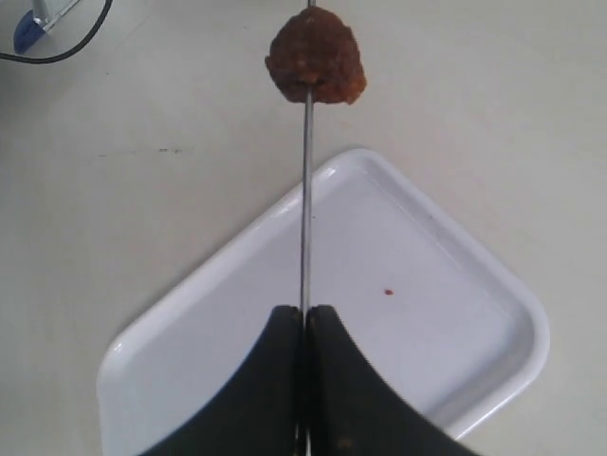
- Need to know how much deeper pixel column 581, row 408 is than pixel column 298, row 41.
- 3.5 inches
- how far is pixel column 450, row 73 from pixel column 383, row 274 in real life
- 6.7 inches
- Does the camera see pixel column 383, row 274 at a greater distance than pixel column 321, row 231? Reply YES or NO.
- NO
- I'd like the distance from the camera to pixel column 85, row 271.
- 17.9 inches
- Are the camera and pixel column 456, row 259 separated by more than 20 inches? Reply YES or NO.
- NO
